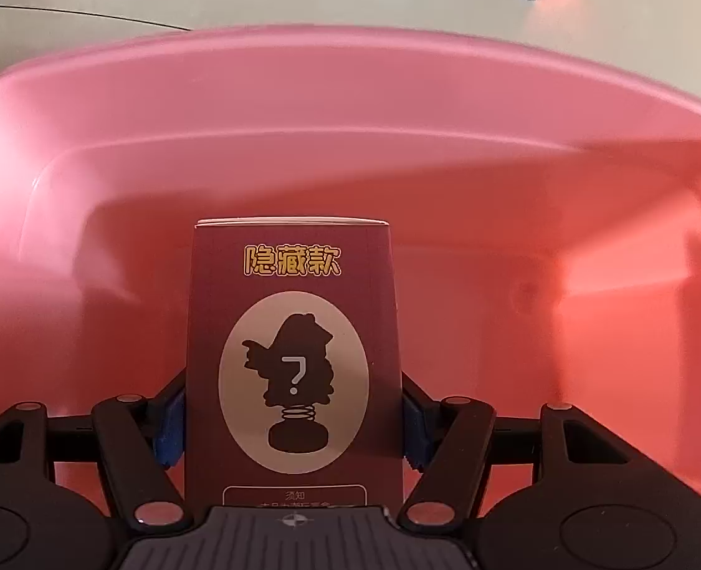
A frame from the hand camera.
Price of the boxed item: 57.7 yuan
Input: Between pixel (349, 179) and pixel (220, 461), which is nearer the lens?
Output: Pixel (220, 461).
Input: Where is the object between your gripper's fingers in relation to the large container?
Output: The box between your fingers is in or just above the pink bin.
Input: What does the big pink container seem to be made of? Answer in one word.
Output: Plastic
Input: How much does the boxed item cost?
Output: 57.7 yuan
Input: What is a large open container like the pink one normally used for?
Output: It is normally used for holding or storing things.
